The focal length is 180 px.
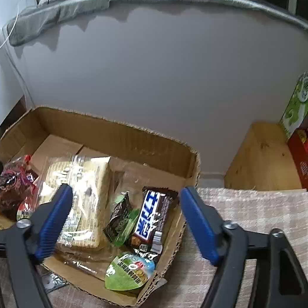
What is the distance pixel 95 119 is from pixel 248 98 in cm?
57.4

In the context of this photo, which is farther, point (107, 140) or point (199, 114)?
point (199, 114)

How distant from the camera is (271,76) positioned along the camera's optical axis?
490 mm

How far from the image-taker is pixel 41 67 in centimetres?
50.7

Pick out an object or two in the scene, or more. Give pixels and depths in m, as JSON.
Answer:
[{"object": "green cup", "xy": [130, 274], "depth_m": 0.142}, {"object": "chocolate bar", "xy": [152, 216], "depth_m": 0.180}, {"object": "dark green packet", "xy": [121, 217], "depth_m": 0.178}, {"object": "crackers", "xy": [83, 204], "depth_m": 0.173}]

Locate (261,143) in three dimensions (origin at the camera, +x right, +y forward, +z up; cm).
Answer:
(41.1, 60.5, 3.1)

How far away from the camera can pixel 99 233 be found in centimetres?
16.1

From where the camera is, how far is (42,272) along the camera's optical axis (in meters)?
0.153

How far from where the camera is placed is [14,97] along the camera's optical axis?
1.792 ft

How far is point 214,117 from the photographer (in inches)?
25.82

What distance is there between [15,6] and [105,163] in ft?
2.575

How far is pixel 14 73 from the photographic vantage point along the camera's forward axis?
1.665ft

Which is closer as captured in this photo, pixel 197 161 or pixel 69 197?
pixel 69 197

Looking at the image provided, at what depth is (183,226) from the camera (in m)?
0.141

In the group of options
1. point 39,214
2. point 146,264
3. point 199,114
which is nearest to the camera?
point 39,214

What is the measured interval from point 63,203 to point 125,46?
50.4 cm

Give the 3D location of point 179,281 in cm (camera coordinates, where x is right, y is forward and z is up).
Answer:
(3.3, 16.2, -13.8)

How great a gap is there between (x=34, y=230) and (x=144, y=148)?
16.9cm
